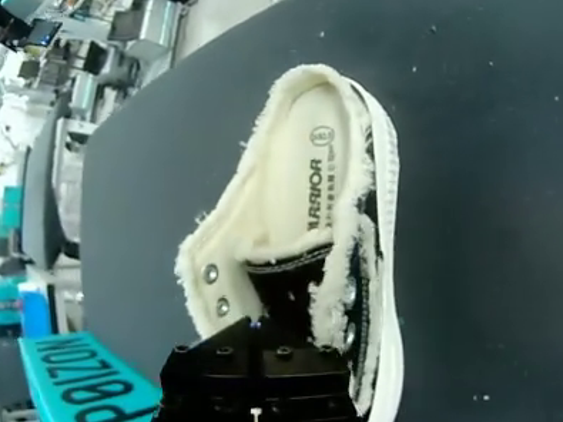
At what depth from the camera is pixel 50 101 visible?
279.4 cm

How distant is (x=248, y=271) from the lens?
12.8 cm

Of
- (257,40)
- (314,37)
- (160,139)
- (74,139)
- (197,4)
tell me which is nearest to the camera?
(314,37)

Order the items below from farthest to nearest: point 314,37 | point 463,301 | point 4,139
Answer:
point 4,139 → point 314,37 → point 463,301

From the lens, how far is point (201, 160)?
28.4 cm

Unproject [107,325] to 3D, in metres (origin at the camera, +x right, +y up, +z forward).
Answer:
(-0.285, -0.193, 0.415)

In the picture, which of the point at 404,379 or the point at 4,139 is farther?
the point at 4,139

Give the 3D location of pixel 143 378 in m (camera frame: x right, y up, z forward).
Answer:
(-0.184, -0.232, 0.336)

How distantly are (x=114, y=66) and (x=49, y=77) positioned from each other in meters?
1.97

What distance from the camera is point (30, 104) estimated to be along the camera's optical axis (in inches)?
109.61

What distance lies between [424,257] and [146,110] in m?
0.38

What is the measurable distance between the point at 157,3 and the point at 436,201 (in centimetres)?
205.7

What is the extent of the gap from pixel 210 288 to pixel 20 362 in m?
1.65

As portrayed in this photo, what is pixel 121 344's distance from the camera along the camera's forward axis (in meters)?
0.38

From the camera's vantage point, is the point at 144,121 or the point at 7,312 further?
the point at 7,312

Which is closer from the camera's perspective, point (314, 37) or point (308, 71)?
point (308, 71)

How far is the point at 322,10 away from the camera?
0.21 m

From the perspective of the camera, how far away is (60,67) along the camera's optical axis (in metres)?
2.68

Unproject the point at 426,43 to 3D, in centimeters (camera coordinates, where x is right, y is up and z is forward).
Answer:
(9.8, 10.9, 15.9)

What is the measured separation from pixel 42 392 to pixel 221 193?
13.30 inches

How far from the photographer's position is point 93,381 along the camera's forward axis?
0.977ft

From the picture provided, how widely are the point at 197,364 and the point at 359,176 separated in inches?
3.54

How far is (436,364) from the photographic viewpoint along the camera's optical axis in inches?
5.80
